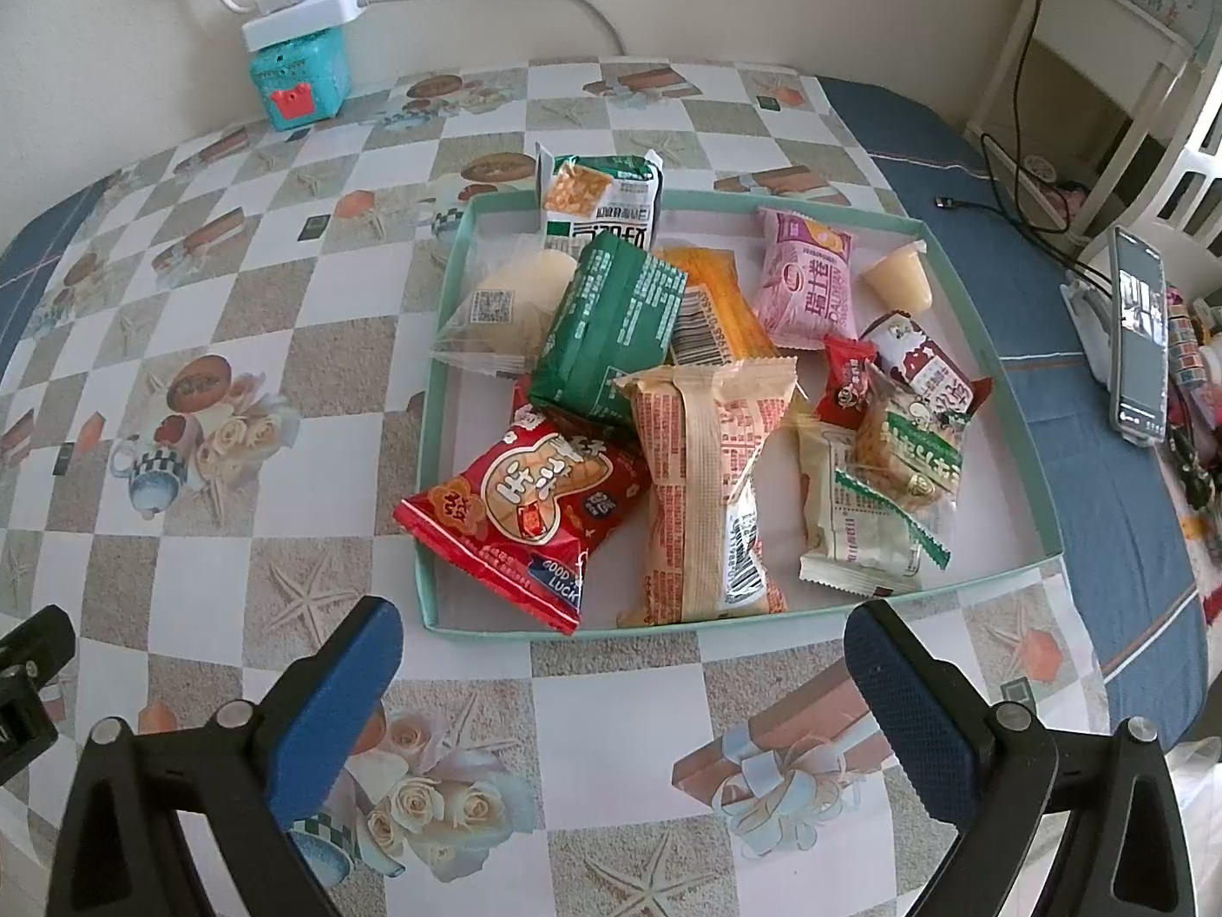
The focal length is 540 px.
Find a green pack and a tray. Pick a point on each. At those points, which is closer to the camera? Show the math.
Green pack: at (616, 316), depth ≈ 19.6 cm
Tray: at (1007, 520), depth ≈ 23.0 cm
Compare the depths: 19.6 < 23.0
Answer: green pack
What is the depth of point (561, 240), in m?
0.246
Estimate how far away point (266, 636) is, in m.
0.186
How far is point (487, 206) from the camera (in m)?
0.275
